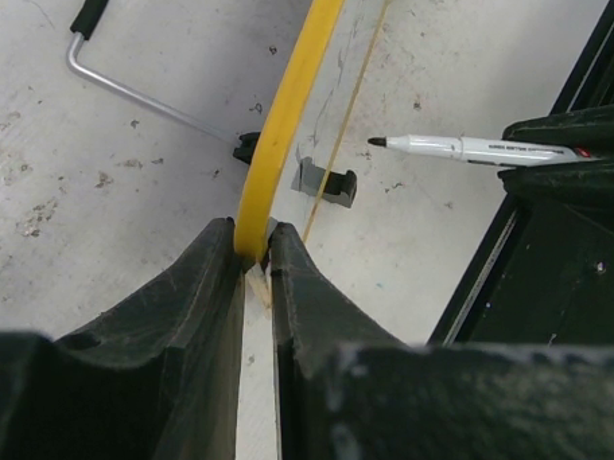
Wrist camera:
gap fingertips the marker: 0.112 metres
